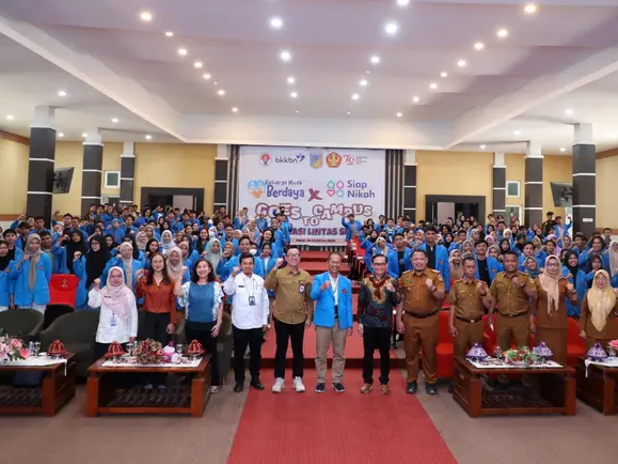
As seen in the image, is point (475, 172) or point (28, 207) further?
point (475, 172)

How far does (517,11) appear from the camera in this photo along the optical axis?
7.35 m

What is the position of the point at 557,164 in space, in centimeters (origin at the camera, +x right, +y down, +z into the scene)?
(1023, -279, 1937)

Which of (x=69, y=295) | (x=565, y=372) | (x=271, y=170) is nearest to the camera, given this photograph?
(x=565, y=372)

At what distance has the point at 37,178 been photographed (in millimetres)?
12668

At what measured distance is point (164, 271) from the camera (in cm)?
538

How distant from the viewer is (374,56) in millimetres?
9818

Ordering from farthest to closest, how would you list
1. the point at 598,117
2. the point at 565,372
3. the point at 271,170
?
the point at 271,170
the point at 598,117
the point at 565,372

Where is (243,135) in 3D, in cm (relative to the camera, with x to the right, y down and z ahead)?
(-219, -329, 1686)

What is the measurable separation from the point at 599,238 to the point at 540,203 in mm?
9696

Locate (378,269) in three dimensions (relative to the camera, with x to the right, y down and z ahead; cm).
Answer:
(73, 40, 509)

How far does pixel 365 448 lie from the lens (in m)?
3.87

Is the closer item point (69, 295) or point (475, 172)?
point (69, 295)

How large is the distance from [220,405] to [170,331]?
2.99 feet

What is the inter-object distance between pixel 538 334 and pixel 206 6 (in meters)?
6.67

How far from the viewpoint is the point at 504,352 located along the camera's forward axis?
16.2 ft

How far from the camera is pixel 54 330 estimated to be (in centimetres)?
564

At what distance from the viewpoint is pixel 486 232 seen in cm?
1232

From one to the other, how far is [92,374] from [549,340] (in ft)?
15.0

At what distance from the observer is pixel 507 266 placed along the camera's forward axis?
206 inches

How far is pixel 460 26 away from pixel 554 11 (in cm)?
146

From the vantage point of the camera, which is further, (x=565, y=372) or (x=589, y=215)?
(x=589, y=215)

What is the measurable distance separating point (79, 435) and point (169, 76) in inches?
386
